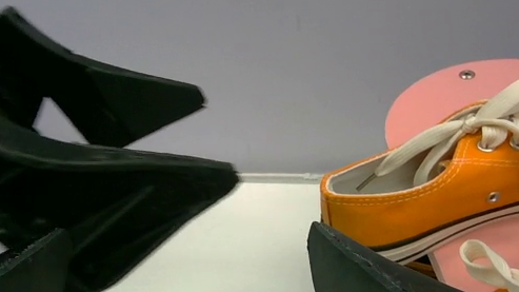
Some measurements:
Moving forward 0.03 m along where it's aimed, does the hand stay short of the orange sneaker at (463, 175)? Answer yes or no. Yes.
left/right distance from the fingertips to the orange sneaker at (463, 175)
(Unit: m) 0.159 m to the right.
